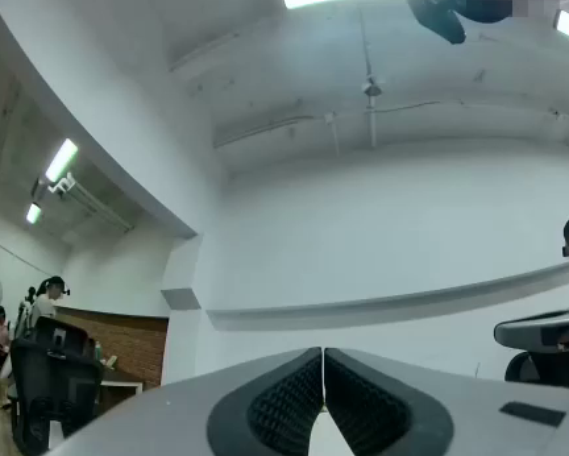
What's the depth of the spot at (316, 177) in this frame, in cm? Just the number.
202
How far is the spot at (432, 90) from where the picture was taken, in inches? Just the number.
58
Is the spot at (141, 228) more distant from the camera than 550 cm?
nope
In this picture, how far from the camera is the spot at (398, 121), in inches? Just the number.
69
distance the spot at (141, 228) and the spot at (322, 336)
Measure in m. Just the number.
3.28
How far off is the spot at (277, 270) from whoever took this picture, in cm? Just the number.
156
